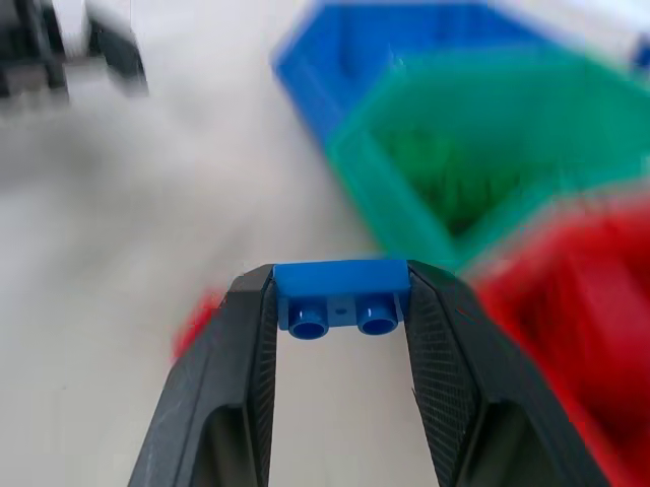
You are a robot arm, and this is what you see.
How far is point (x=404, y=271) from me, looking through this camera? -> 91 millimeters
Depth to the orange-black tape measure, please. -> no orange-black tape measure in view
